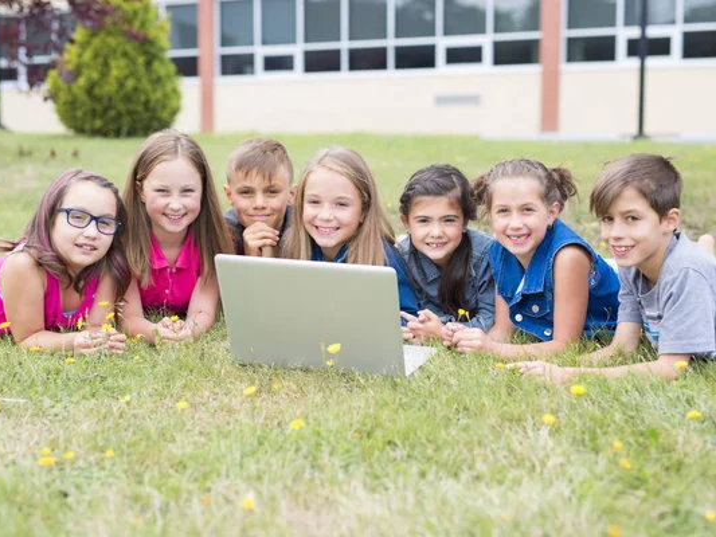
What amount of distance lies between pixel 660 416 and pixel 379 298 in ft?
3.10

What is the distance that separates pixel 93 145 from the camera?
12.3 metres

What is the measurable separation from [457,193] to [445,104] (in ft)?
46.1

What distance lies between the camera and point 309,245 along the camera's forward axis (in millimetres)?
3782

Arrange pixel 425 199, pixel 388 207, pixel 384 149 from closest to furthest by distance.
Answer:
pixel 425 199
pixel 388 207
pixel 384 149

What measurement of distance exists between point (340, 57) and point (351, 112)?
1.29 metres

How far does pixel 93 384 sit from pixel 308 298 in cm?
84

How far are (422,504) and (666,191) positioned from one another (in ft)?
5.00

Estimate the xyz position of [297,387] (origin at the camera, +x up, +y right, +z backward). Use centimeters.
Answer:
(-42, -21, -294)

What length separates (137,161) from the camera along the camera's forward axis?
383 centimetres

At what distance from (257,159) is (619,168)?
5.84 feet

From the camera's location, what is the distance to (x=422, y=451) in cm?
234

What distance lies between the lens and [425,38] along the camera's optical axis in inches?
691

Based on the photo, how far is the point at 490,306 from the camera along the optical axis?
152 inches

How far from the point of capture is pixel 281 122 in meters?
18.6

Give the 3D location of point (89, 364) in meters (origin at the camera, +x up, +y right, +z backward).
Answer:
(-0.37, -1.03, -3.22)

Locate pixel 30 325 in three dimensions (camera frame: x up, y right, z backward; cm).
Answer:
(-24, -137, -351)

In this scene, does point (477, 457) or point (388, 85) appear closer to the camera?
point (477, 457)

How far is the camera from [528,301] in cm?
356

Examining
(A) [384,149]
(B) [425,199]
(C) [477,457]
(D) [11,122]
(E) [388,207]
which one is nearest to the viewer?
(C) [477,457]

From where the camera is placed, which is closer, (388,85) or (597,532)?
(597,532)

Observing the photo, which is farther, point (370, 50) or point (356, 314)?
point (370, 50)

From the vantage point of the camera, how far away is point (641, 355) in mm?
3250
